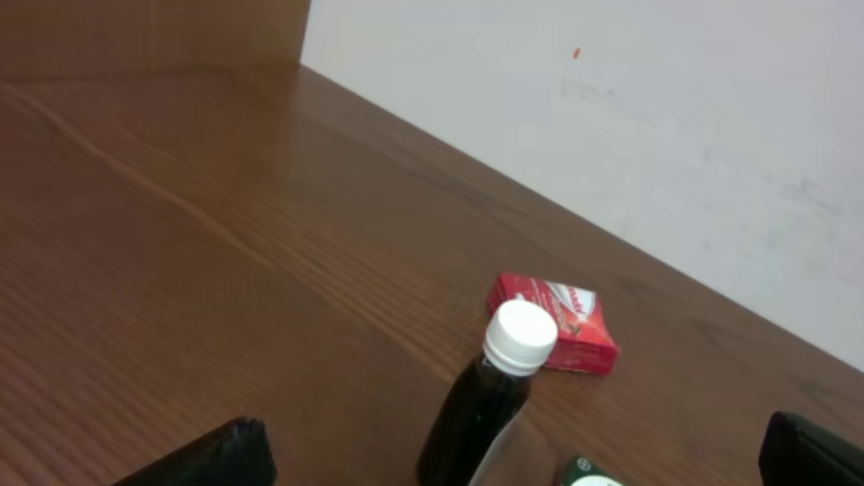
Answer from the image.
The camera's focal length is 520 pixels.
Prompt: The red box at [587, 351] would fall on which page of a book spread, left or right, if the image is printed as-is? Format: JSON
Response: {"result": "right"}

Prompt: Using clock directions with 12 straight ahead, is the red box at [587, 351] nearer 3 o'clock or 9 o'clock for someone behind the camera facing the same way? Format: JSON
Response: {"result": "3 o'clock"}

